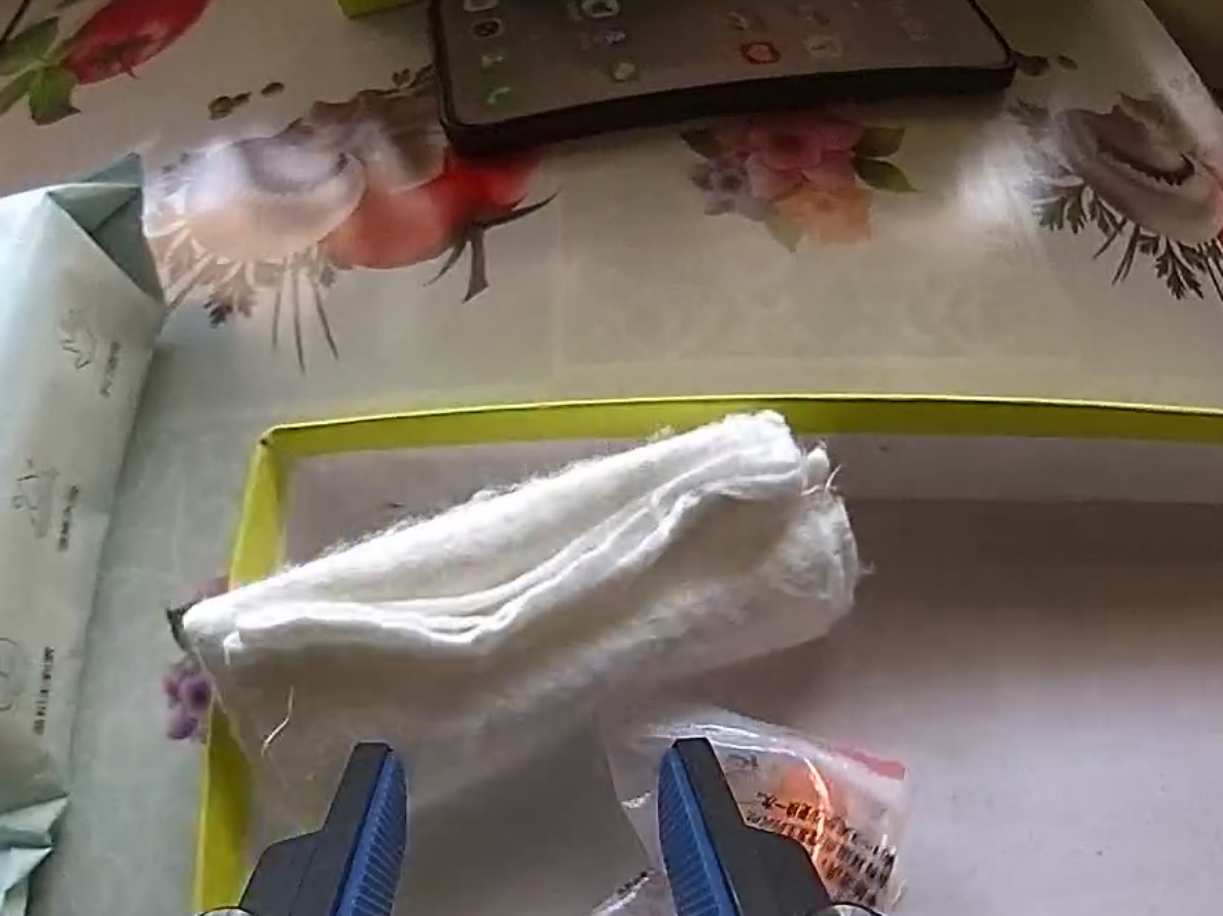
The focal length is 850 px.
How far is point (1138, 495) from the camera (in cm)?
13.9
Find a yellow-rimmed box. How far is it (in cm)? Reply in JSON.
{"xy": [1205, 690], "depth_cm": 12.9}
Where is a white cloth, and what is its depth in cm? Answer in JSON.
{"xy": [469, 633], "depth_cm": 11.8}
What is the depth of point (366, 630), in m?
0.120
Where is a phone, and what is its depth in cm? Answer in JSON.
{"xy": [646, 35], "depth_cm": 20.0}
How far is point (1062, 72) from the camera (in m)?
0.190
